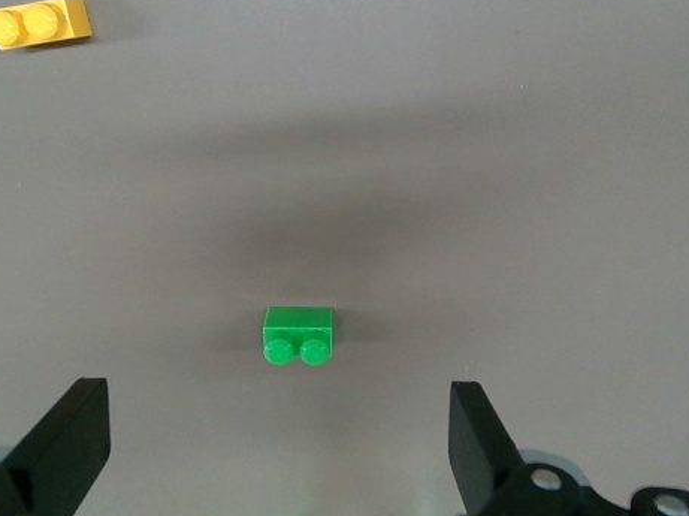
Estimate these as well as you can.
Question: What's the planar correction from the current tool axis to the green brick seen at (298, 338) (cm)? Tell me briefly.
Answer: It's 0.8 centimetres left and 11.3 centimetres down.

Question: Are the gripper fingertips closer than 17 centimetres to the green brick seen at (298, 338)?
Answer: nope

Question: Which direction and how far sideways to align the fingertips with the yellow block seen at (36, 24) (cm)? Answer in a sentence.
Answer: Compared with the fingertips, the yellow block seen at (36, 24) sits off to the side by 21.1 centimetres left.

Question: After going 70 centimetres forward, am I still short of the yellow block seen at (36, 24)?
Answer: nope

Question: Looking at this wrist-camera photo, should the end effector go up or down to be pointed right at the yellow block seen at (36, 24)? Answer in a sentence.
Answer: To be aimed dead at the yellow block seen at (36, 24), I should move in my camera view up.

